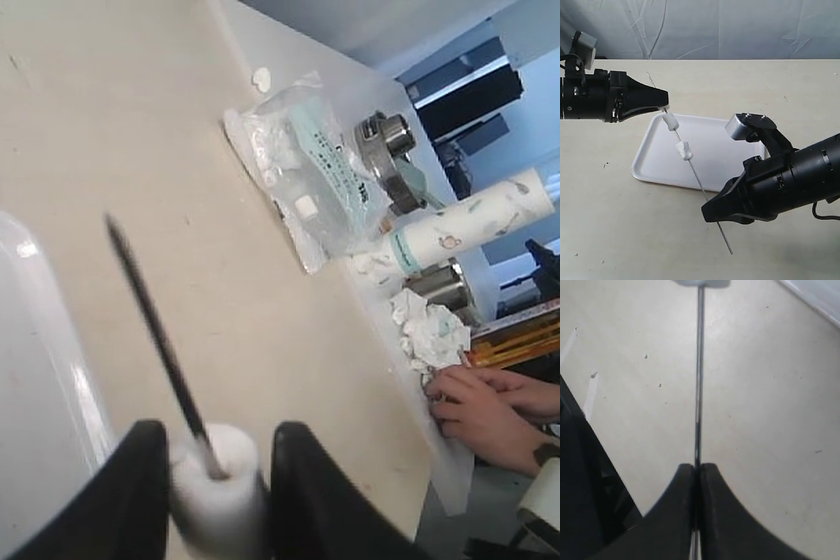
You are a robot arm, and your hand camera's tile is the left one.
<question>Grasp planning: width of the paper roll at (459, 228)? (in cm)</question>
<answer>I'd estimate 6.2 centimetres.</answer>
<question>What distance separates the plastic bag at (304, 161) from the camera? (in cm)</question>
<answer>78.5 centimetres, roughly.</answer>
